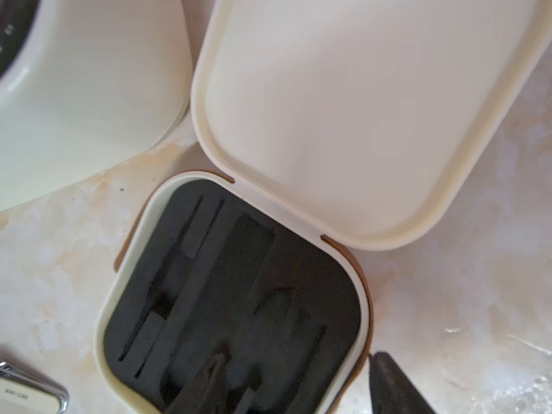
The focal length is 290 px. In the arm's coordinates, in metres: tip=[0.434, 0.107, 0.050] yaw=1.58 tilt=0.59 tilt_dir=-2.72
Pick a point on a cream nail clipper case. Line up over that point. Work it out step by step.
Cream nail clipper case: at (221, 270)
Going straight down, the gripper lands at: (310, 350)
Offset right in the picture ≈ -0.044 m
Offset up in the picture ≈ 0.029 m
Picture right, in the arm's axes = (cos(yaw), sin(yaw)) = (cos(1.58), sin(1.58)) = (-0.009, 1.000)
Picture up, in the arm's axes = (-sin(yaw), cos(yaw)) = (-1.000, -0.009)
Move = offset right * picture right + offset up * picture up = -0.044 * (-0.009, 1.000) + 0.029 * (-1.000, -0.009) = (-0.029, -0.044) m
Target = tip + move = (0.434, 0.107) + (-0.029, -0.044) = (0.405, 0.063) m
Length of the move = sqrt((-0.029)^2 + (-0.044)^2) = 0.053 m
Lined up to begin with (within 0.02 m)? 0.053 >= 0.02, so no
